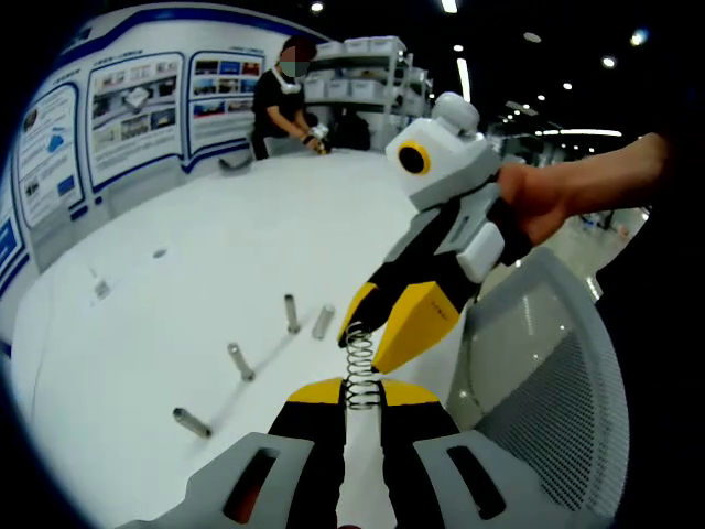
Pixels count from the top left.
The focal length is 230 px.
Along the viewing direction, how far away is pixel (454,110)?

About 129 mm.

What depth would a depth sensor at the camera report for pixel (421,99)?

About 2588 mm.

What margin of depth does pixel (242,294) have over pixel (206,436)?

About 173 mm.

I want to know how far pixel (534,209) is from pixel (387,181).

About 842 mm.

Give me the direct distance from pixel (421,99) to pixel (243,164).

About 2935 mm.

Estimate depth: pixel (243,164).

About 913 mm.

How far does the camera sit from pixel (534,209)?

About 153 mm.

